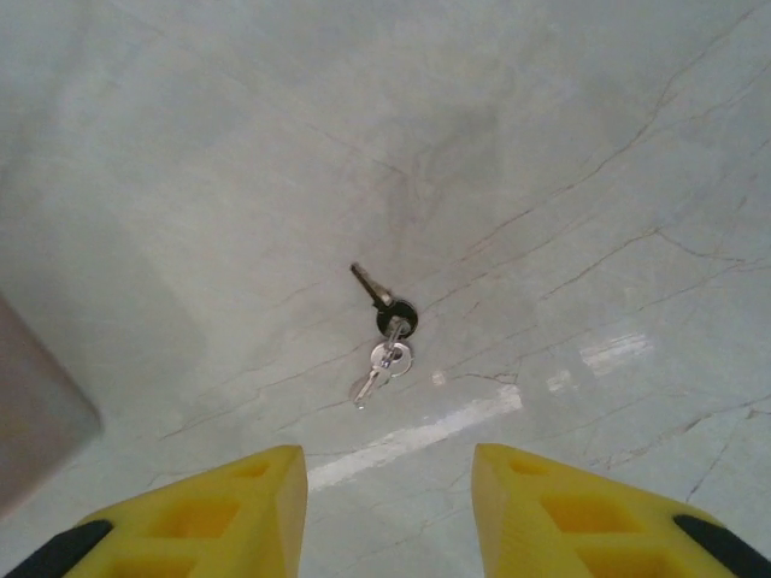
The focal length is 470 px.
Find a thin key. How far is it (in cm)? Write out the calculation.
Position in the image: (378, 376)
Endpoints: (353, 401), (385, 367)
Span in the image = sqrt((385 - 353)^2 + (401 - 367)^2) = 47 px
Actual span ≈ 1.7 cm
Distance = focal length * actual span / span in the image = 470 * 1.7 / 47 = 17.0 cm
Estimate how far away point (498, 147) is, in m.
0.14
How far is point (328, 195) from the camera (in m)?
0.15
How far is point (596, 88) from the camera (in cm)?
13.2
